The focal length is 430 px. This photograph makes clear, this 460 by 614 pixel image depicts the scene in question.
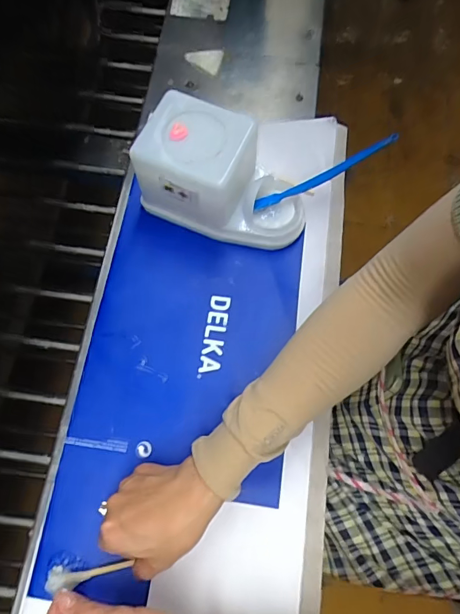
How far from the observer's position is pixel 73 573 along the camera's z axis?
0.40 metres

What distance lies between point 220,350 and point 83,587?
251 millimetres

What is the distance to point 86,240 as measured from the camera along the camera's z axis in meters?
0.89

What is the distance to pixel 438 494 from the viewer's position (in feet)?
1.22

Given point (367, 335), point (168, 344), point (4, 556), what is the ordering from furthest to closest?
point (4, 556), point (168, 344), point (367, 335)

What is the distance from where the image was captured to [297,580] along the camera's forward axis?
1.290 feet

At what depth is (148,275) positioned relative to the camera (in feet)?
1.64

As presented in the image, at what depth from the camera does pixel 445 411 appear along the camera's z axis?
377 millimetres

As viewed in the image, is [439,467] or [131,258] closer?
[439,467]

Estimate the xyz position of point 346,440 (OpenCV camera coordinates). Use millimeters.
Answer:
(125, 143, 461)

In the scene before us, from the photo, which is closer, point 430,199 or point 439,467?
point 439,467

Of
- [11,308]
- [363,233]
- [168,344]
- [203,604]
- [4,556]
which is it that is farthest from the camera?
[363,233]

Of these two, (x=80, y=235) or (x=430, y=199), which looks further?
(x=430, y=199)

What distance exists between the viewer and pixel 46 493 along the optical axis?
0.43m

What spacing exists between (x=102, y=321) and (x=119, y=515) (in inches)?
8.32

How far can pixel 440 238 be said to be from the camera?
31.9 cm

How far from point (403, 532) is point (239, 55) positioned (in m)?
0.66

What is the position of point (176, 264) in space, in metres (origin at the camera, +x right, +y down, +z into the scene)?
(-0.063, -0.051, 0.509)

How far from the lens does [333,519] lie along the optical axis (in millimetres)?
448

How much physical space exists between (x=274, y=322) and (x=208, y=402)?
0.11 metres

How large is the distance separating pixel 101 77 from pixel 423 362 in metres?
0.64

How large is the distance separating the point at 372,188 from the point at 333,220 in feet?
3.57

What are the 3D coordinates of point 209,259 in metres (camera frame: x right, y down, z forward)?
(-0.024, -0.057, 0.517)
